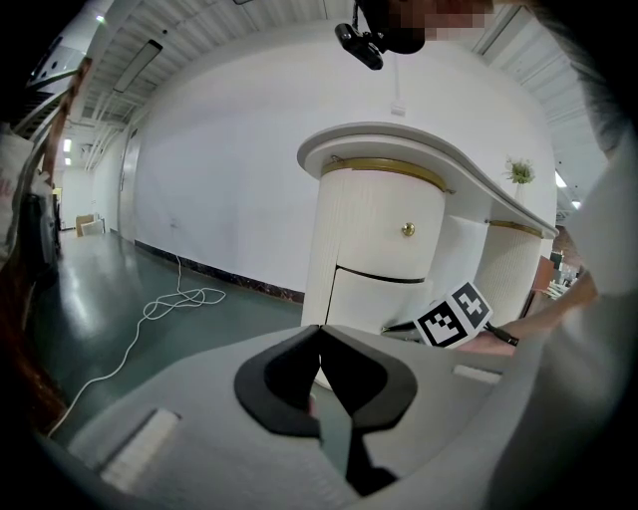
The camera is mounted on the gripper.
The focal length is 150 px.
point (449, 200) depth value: 42 cm
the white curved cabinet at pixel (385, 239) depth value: 29 cm
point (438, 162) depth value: 22 cm
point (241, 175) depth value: 87 cm
